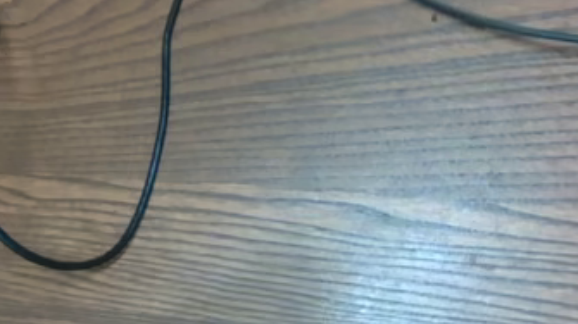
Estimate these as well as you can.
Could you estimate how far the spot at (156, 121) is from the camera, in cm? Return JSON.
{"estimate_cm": 31.4}

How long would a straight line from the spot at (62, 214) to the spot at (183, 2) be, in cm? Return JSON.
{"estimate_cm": 14.5}

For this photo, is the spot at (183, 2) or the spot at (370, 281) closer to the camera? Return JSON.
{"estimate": "spot at (370, 281)"}

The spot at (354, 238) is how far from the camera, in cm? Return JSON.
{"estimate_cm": 29.4}

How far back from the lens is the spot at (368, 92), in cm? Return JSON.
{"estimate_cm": 31.7}

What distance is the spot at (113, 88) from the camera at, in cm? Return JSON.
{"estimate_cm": 32.1}

